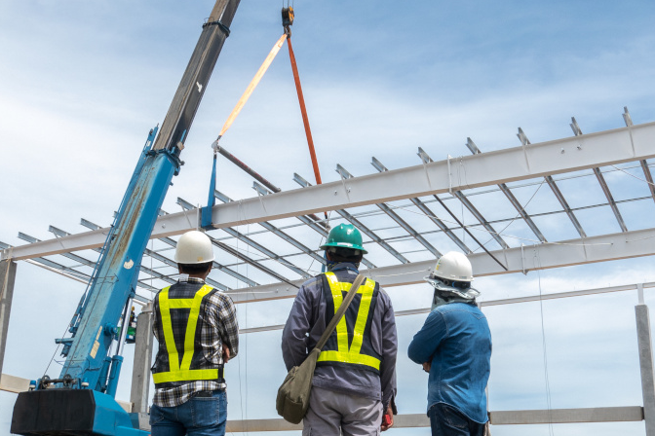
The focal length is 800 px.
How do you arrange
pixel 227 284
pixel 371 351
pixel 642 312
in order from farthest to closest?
pixel 227 284 → pixel 642 312 → pixel 371 351

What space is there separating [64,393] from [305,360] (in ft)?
18.7

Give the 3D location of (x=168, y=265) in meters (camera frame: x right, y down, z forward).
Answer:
(-3.39, 1.01, 17.20)

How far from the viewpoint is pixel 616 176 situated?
1225 cm

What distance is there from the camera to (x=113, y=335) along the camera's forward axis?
1047 centimetres

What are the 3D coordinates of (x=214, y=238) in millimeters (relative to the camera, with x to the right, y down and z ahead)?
(-2197, 414, 15768)

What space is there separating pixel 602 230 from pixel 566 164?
3.23 m

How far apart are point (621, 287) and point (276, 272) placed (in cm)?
715

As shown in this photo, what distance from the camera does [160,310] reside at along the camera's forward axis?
4674 millimetres

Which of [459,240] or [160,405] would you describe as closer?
[160,405]

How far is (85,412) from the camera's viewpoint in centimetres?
910

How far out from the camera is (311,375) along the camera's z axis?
4.44 metres

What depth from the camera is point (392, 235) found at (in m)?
15.1

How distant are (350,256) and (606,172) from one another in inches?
332

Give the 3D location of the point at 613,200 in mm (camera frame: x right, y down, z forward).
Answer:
(4702, -278, 12949)

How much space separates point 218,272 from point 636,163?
10072mm

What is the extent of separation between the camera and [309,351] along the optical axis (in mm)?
4574

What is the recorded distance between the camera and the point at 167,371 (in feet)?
15.0

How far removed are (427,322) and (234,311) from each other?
4.01ft

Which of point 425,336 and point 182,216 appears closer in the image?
point 425,336

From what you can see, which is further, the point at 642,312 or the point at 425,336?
the point at 642,312

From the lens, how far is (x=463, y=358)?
4.94m

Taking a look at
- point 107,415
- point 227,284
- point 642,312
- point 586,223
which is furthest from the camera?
point 227,284
